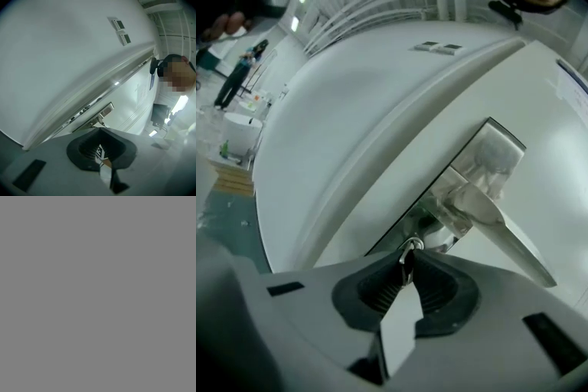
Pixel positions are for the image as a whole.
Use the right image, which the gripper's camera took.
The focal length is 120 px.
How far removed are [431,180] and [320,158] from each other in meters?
0.323

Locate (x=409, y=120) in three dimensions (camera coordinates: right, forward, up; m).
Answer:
(0.031, 0.195, 0.143)

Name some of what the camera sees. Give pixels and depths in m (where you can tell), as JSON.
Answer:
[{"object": "lock", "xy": [426, 223], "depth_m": 0.125}, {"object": "small metal key", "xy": [408, 247]}, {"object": "white door", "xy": [567, 144]}]

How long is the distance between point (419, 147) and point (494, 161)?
94mm

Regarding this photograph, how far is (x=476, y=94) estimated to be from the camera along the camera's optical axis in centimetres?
11.8

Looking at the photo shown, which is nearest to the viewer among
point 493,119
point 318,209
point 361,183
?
point 493,119

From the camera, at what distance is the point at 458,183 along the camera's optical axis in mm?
117

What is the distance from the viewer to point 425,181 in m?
0.133

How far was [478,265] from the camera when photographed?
59 millimetres

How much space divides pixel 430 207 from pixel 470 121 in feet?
0.425

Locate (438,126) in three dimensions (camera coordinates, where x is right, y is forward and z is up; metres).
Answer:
(0.061, 0.132, 0.094)

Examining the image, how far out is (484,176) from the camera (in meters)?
0.110

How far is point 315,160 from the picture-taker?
0.313 meters

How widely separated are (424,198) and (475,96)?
18.3 centimetres

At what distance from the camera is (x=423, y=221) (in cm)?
12.7

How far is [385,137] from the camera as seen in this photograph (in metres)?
0.210

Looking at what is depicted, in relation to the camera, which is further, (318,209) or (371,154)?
(318,209)

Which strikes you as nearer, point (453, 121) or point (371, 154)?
point (453, 121)
